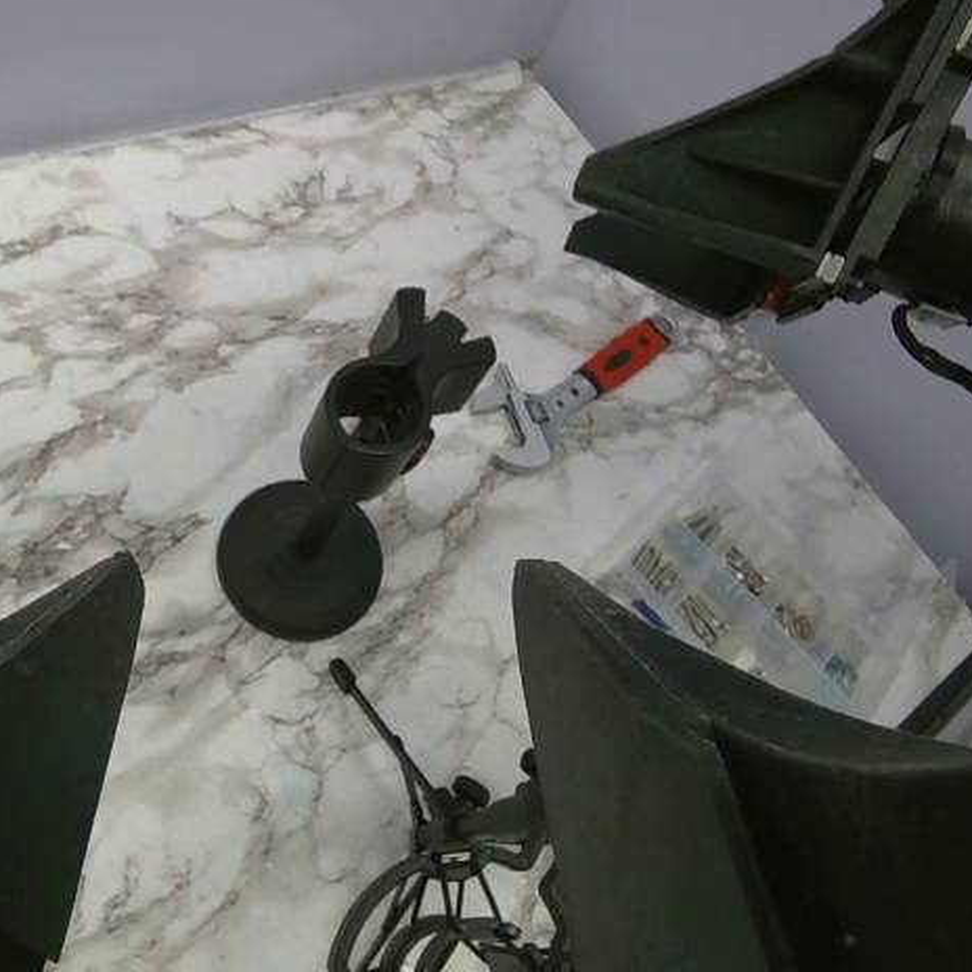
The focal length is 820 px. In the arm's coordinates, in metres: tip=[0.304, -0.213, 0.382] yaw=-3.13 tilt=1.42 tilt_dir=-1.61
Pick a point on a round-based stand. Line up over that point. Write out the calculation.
Round-based stand: at (300, 583)
Where the gripper would land: (167, 835)
Offset right in the image ≈ 0.065 m
Offset up in the image ≈ 0.148 m
Image right, in the arm's axes = (cos(yaw), sin(yaw)) = (cos(-3.13), sin(-3.13)) = (-1.000, -0.012)
Image up, in the arm's axes = (-sin(yaw), cos(yaw)) = (0.012, -1.000)
Move = offset right × image right + offset up × image up = 0.065 × (-1.000, -0.012) + 0.148 × (0.012, -1.000) = (-0.063, -0.149) m
Goal = tip + move = (0.304, -0.213) + (-0.063, -0.149) = (0.241, -0.362) m
Length of the move = √((-0.063)² + (-0.149)²) = 0.162 m
Lined up to begin with (within 0.02 m)? 0.162 ≥ 0.02, so no
